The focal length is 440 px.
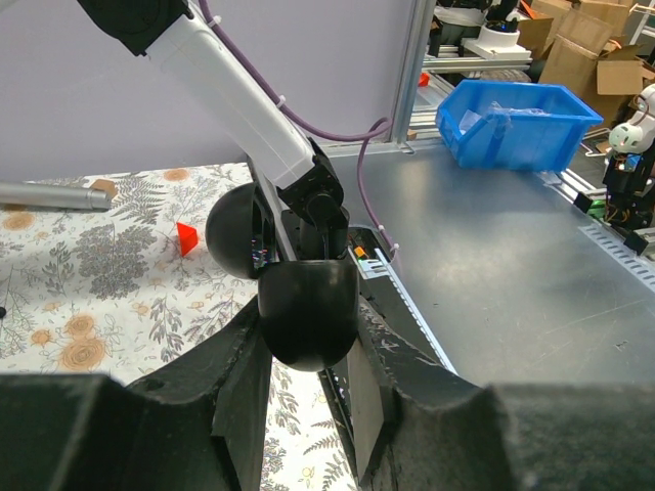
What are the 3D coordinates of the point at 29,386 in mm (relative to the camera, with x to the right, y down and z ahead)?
(-23, 11, 33)

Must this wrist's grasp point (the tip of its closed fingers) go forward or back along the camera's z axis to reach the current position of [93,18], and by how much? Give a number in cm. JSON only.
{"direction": "forward", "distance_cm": 18.1}

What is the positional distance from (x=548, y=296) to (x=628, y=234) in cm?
21.0

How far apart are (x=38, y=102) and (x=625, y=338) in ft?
2.852

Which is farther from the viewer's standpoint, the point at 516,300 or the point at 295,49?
the point at 295,49

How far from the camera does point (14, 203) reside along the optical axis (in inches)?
24.40

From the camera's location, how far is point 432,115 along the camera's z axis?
39.28 inches

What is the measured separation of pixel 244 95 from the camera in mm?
411

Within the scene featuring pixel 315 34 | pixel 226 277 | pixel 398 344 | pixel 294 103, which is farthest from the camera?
pixel 294 103

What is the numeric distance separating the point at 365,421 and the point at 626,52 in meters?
3.431

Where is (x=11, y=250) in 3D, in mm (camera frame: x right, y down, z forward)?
(-415, 6, 562)

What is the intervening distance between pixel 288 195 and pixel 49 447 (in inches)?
18.10

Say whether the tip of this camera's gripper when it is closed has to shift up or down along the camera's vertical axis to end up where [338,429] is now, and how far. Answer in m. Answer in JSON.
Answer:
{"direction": "down", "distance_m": 0.153}

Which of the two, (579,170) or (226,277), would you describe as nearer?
(226,277)

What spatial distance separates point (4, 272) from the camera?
529mm

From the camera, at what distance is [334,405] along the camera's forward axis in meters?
0.431

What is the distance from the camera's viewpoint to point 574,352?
505mm

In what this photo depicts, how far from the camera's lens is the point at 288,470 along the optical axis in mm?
380

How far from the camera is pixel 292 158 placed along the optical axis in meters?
0.462

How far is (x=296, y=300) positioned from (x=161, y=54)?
0.347m

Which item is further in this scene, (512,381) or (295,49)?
(295,49)

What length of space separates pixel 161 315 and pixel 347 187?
371 mm

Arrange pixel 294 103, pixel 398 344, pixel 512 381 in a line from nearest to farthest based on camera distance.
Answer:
pixel 398 344
pixel 512 381
pixel 294 103

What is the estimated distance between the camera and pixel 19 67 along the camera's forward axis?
2.028ft

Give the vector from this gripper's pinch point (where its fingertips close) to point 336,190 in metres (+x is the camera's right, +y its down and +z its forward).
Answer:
(0.016, -0.081, 0.345)

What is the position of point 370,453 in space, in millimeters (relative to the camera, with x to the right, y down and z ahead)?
(8, 39, 82)

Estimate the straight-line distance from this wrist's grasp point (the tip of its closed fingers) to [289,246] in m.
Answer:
0.467
